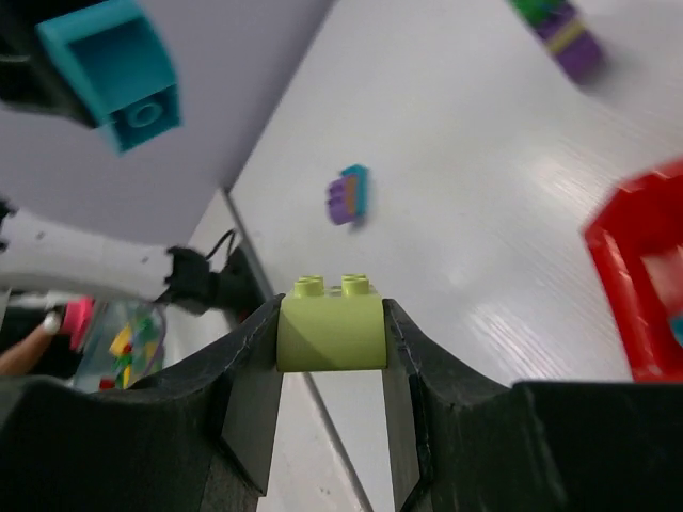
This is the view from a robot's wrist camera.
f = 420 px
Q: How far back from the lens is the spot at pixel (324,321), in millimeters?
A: 126
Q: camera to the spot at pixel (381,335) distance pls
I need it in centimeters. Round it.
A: 13
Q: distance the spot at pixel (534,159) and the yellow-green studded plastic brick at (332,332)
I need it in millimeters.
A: 324
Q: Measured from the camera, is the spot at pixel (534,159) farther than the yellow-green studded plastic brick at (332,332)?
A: Yes.
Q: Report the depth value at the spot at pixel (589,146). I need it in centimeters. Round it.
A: 34
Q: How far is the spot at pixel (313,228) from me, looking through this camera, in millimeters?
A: 613
